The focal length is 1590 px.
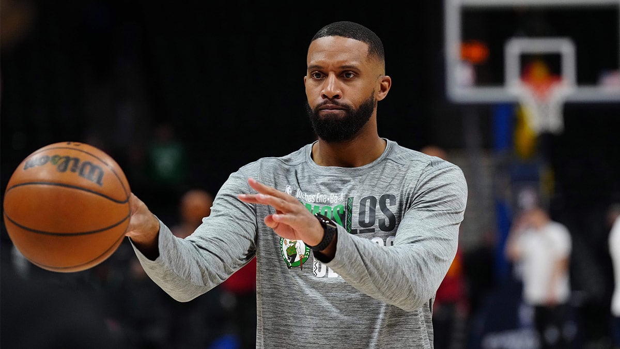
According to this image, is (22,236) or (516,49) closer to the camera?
(22,236)

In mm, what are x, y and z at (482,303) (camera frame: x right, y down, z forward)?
(2529, 1882, 23203)

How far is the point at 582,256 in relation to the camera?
2402cm

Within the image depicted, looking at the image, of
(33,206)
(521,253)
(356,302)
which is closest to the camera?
(33,206)

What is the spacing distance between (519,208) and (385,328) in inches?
688

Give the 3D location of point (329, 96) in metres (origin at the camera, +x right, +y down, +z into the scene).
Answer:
(0.07, -0.29, 5.96)

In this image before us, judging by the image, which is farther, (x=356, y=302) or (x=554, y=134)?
(x=554, y=134)

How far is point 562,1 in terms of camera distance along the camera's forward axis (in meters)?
21.8

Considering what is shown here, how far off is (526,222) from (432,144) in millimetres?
7928

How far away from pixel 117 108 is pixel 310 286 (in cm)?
2087

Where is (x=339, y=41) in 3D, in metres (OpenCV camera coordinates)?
(0.11, -0.50, 6.01)

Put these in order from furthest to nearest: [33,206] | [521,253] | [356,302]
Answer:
[521,253]
[356,302]
[33,206]

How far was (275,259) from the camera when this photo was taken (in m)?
6.09

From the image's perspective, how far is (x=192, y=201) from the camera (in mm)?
16828

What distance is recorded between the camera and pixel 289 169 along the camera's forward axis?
645cm

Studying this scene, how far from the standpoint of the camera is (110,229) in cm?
504

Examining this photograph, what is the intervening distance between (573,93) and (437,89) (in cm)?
198

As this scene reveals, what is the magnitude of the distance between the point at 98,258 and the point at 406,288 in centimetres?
101

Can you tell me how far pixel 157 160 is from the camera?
2517 centimetres

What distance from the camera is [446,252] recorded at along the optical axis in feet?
18.1

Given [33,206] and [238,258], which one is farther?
[238,258]

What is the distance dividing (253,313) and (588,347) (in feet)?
21.5

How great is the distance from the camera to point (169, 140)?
25500mm
